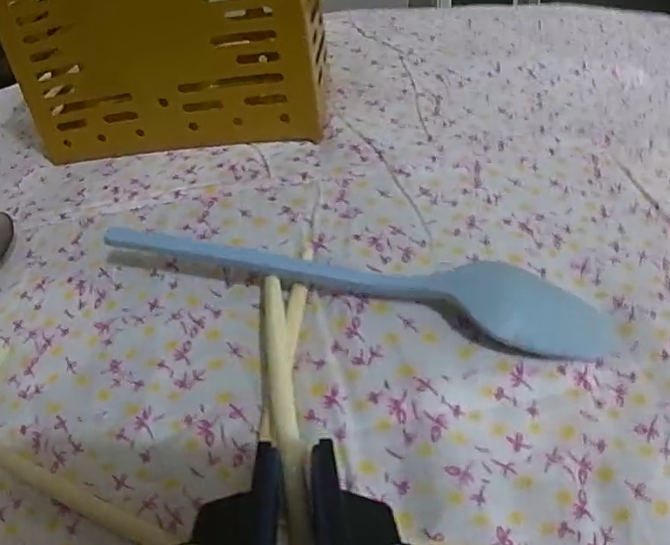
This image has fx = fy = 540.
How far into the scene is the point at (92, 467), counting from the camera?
133 millimetres
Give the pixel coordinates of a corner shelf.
The camera can't see the corner shelf from here.
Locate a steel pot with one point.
I can't answer that: there isn't a steel pot in the photo.
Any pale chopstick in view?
yes
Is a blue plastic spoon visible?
yes
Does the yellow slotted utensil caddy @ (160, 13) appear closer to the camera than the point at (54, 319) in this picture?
no
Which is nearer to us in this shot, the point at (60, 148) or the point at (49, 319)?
the point at (49, 319)
